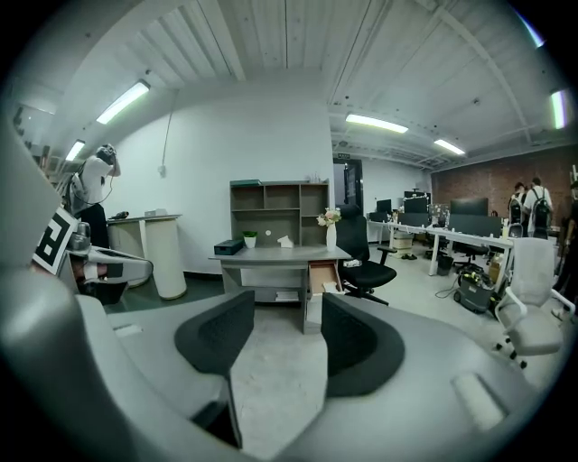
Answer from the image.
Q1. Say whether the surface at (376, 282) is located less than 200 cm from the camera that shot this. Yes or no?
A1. Yes

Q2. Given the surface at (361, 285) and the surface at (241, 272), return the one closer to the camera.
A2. The surface at (361, 285)

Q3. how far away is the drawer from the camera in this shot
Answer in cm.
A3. Roughly 92 cm

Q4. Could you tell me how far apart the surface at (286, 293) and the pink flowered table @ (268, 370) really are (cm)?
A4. This photo doesn't show any pink flowered table.

